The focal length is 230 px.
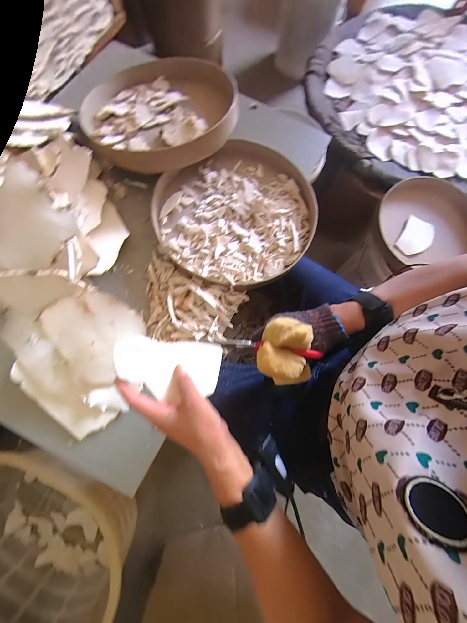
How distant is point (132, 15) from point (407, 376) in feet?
4.68

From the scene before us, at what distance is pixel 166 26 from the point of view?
0.83 metres

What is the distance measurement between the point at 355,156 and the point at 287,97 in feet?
1.19

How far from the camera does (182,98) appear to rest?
47.1cm

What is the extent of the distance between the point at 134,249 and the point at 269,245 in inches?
10.12

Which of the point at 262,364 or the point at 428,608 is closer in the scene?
the point at 428,608

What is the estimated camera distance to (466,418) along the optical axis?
0.17m

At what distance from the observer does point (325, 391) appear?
1.252 ft

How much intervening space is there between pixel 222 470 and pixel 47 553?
103.6 cm

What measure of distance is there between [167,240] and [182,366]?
258mm

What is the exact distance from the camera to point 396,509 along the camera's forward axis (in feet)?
0.49

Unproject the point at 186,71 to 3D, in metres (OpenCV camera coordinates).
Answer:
(-0.098, -0.497, 0.479)

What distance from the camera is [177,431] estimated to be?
263 millimetres

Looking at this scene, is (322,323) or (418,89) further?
(418,89)

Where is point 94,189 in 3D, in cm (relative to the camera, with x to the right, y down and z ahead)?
(-25.0, -22.0, 41.6)

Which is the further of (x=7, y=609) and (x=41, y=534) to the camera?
(x=41, y=534)

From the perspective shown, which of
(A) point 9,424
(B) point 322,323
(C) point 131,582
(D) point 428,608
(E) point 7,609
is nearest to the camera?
(D) point 428,608

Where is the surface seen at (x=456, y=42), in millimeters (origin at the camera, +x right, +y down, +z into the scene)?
(622, -752, 645)

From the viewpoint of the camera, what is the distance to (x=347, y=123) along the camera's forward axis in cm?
71.7

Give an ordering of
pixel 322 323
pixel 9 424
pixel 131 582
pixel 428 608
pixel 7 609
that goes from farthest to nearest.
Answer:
1. pixel 131 582
2. pixel 7 609
3. pixel 9 424
4. pixel 322 323
5. pixel 428 608

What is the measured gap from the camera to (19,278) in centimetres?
29.7

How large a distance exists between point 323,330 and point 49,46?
792 millimetres

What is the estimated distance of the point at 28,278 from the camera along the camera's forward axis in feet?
0.98
